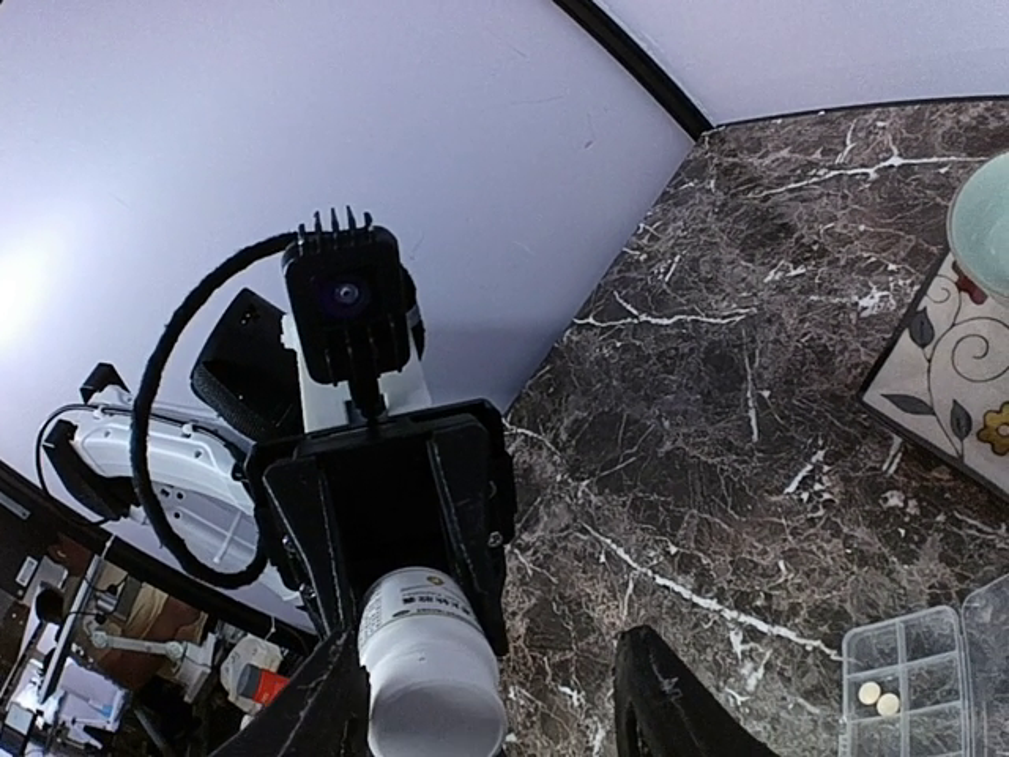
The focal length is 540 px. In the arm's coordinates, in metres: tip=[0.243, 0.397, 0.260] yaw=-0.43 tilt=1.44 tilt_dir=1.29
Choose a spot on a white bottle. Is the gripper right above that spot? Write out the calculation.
White bottle: at (429, 658)
Going straight down, the gripper lands at: (845, 740)
Gap right in the image ≈ -0.013 m
Gap up in the image ≈ 0.002 m
Image right, in the arm's axes = (cos(yaw), sin(yaw)) = (cos(-0.43), sin(-0.43)) = (0.909, -0.417)
Image up, in the arm's axes = (-sin(yaw), cos(yaw)) = (0.417, 0.909)
Move = gap right × image right + gap up × image up = -0.013 × (0.909, -0.417) + 0.002 × (0.417, 0.909) = (-0.011, 0.007) m
Goal = tip + move = (0.243, 0.397) + (-0.011, 0.007) = (0.232, 0.404) m
Length of the move = √((-0.011)² + 0.007²) = 0.013 m
Lined up (within 0.02 m)? 0.013 < 0.02, so yes
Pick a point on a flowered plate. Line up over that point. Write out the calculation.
Flowered plate: at (937, 385)
Going straight down, the gripper lands at: (845, 740)
Gap right in the image ≈ 0.142 m
Gap up in the image ≈ 0.156 m
Image right, in the arm's axes = (cos(yaw), sin(yaw)) = (cos(-0.43), sin(-0.43)) = (0.909, -0.417)
Image up, in the arm's axes = (-sin(yaw), cos(yaw)) = (0.417, 0.909)
Move = gap right × image right + gap up × image up = 0.142 × (0.909, -0.417) + 0.156 × (0.417, 0.909) = (0.194, 0.083) m
Goal = tip + move = (0.243, 0.397) + (0.194, 0.083) = (0.437, 0.480) m
Length of the move = √(0.194² + 0.083²) = 0.211 m
Already lined up (within 0.02 m)? 0.211 ≥ 0.02, so no
